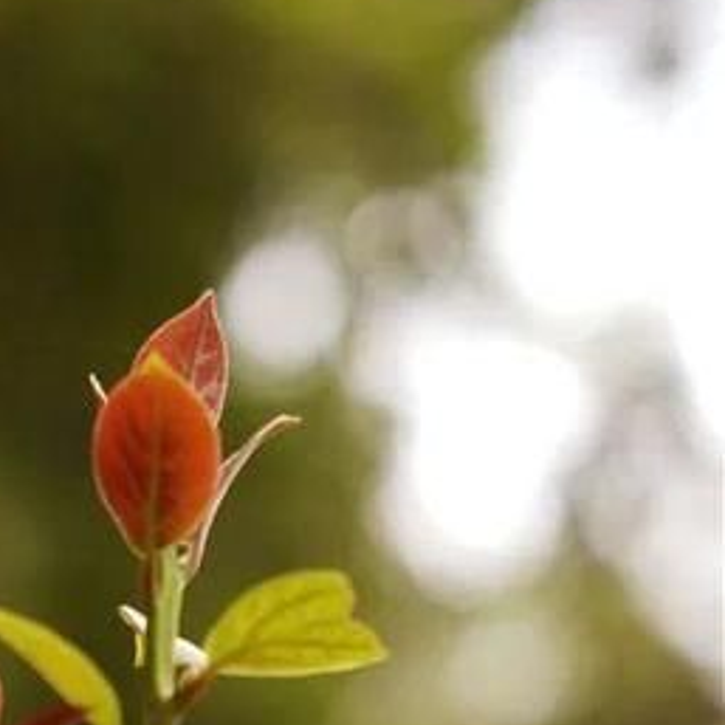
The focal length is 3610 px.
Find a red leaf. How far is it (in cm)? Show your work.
Pixel: (156, 455)
Edges: (153, 354), (156, 548)
Span in pixels = √((156 - 153)² + (548 - 354)²) = 194 px
Physical span ≈ 2.6 cm
Distance from the camera = focal length · physical span / span in pixels = 3610 · 2.6 / 194 = 48.4 cm
